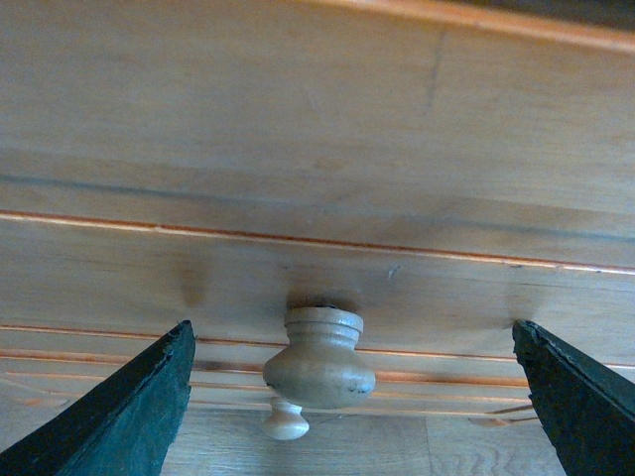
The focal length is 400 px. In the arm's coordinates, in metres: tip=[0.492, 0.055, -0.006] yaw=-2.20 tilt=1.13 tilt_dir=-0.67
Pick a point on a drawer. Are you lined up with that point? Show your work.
Drawer: at (297, 267)
Going straight down, the gripper lands at: (349, 331)
Error right in the image ≈ -0.015 m
Error up in the image ≈ 0.000 m
Image right, in the arm's axes = (cos(yaw), sin(yaw)) = (cos(-2.20), sin(-2.20)) = (-0.589, -0.808)
Image up, in the arm's axes = (-sin(yaw), cos(yaw)) = (0.808, -0.589)
Move = error right · image right + error up · image up = -0.015 · (-0.589, -0.808) + 0.000 · (0.808, -0.589) = (0.009, 0.012) m
Goal = tip + move = (0.492, 0.055) + (0.009, 0.012) = (0.501, 0.067) m
Distance to move = √(0.009² + 0.012²) = 0.015 m
Lined up (within 0.02 m)? 0.015 < 0.02, so yes
